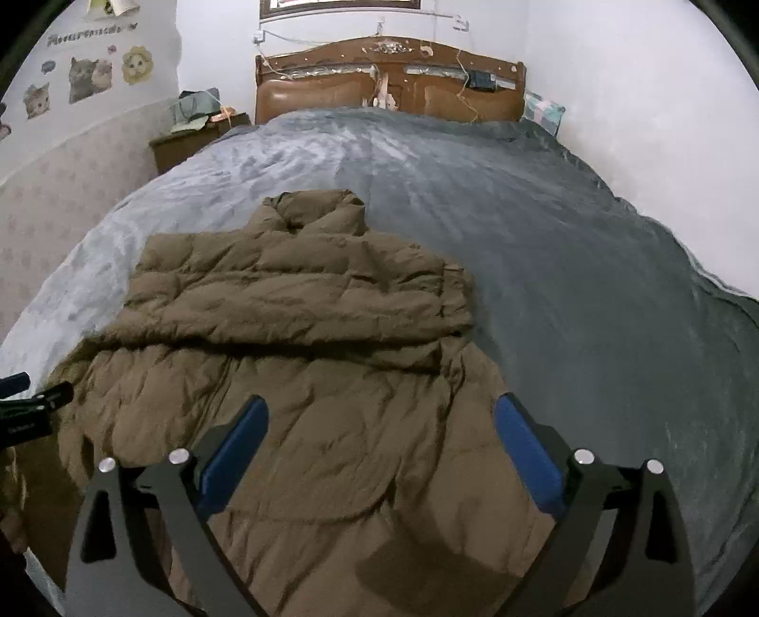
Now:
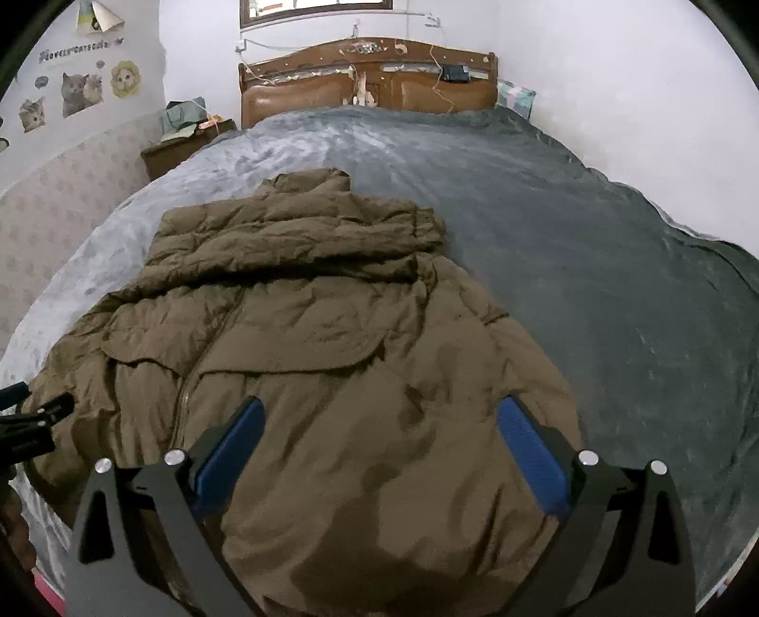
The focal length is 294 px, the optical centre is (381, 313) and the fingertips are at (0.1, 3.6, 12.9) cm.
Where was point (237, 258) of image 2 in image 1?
[221, 327]
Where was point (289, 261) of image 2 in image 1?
[283, 340]
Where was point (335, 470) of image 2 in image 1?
out of view
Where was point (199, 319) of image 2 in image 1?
[178, 406]
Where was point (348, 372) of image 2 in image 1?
[351, 521]
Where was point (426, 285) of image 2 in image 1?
[450, 385]
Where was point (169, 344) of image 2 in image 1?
[144, 444]
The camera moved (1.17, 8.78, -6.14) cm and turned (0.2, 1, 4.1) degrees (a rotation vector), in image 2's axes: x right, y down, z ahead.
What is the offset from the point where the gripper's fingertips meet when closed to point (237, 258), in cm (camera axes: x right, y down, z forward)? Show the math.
Same point in image 1: (221, 327)
Lens distortion: too large to triangulate
Depth by eye ~ 30.5 cm
Right of the camera ~ -16.5 cm
Down from the camera ~ -6.3 cm
From the fingertips = (right, down, depth) - fingertips = (-16.5, -6.3, 30.5) - (0.1, 3.6, 12.9) = (-16.6, -9.9, 17.6) cm
Between the fingers? no
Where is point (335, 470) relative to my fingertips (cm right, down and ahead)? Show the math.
Same point in image 1: out of view, so can't triangulate
Depth by eye ~ 15.2 cm
Right of the camera ~ -2.7 cm
Down from the camera ~ 9.2 cm
From the fingertips = (right, down, depth) - fingertips = (-2.7, 9.2, 15.2) - (0.1, 3.6, 12.9) = (-2.8, 5.6, 2.3) cm
Between the fingers? no
